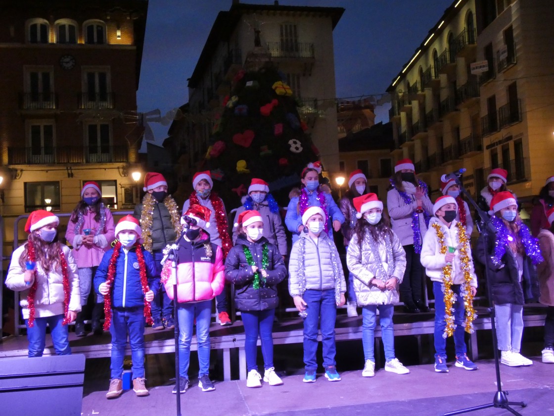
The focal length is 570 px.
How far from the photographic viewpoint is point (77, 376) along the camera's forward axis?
8.87ft

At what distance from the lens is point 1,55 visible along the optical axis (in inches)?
986

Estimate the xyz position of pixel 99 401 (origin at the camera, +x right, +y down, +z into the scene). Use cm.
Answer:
(-169, 184, 547)

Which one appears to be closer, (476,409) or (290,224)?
(476,409)

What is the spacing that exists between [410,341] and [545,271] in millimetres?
2500

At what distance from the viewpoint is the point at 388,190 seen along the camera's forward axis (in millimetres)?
7578

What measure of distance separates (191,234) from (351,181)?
2679 millimetres

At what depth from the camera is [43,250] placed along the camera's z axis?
553 cm

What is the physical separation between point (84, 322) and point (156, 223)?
1405 mm

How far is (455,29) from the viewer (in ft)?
93.2

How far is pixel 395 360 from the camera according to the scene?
247 inches

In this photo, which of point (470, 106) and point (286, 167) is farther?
point (470, 106)

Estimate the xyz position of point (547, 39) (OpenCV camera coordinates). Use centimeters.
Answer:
(1012, -629, 2150)

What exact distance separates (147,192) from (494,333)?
411cm

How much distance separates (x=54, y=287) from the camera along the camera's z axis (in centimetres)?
546

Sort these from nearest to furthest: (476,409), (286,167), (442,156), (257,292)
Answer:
(476,409) → (257,292) → (286,167) → (442,156)

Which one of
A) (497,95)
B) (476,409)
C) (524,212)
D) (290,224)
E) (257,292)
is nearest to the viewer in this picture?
(476,409)

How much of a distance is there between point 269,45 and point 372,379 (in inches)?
855

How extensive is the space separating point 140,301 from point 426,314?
141 inches

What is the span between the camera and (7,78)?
999 inches

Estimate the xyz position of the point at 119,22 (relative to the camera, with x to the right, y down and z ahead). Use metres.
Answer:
(-7.25, -8.52, 26.42)

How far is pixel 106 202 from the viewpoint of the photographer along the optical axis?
2423 cm
